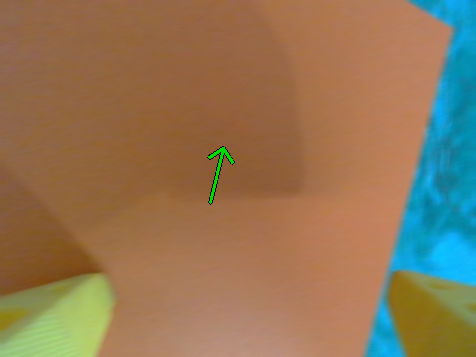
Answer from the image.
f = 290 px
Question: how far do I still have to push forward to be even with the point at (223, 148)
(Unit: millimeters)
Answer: approx. 27 millimetres

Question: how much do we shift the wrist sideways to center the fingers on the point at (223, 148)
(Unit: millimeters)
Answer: left: 8 millimetres

